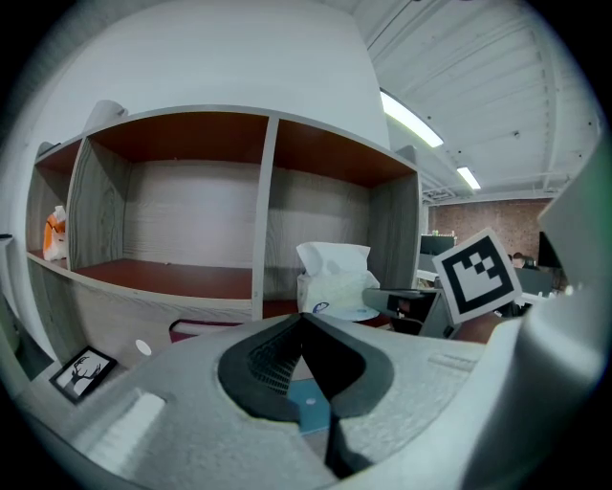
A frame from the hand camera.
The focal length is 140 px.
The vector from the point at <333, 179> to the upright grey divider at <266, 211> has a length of 21.9cm.
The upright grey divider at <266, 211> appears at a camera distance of 13.6cm.
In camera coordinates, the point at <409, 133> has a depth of 161.2cm.
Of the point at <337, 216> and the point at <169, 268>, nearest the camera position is the point at <169, 268>.
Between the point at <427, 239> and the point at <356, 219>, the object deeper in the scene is the point at <427, 239>.
